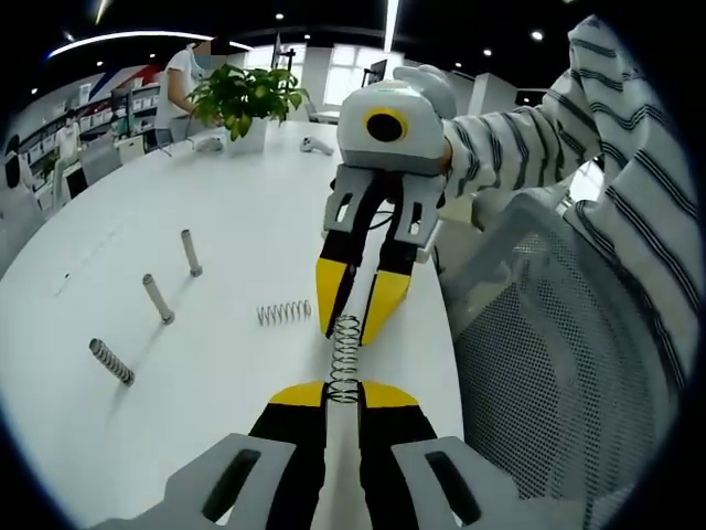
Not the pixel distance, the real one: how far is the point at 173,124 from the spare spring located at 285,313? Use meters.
1.493
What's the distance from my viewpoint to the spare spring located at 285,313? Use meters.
0.225
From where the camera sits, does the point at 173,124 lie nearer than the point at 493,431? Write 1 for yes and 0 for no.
0
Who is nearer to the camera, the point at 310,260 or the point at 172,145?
point at 310,260
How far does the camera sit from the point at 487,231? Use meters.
0.259
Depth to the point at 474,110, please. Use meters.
3.466
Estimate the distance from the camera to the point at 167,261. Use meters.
0.245
